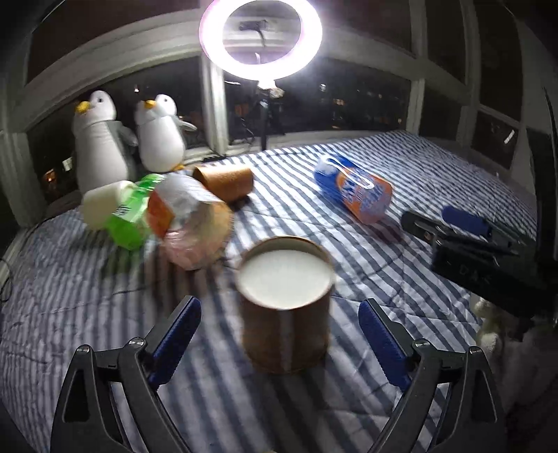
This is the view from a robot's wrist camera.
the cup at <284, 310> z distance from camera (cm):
9.4
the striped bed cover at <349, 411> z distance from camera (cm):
11.2
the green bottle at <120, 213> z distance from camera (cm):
21.5
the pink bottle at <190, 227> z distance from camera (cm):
18.8
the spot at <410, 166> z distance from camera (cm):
46.8
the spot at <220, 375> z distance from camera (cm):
13.7
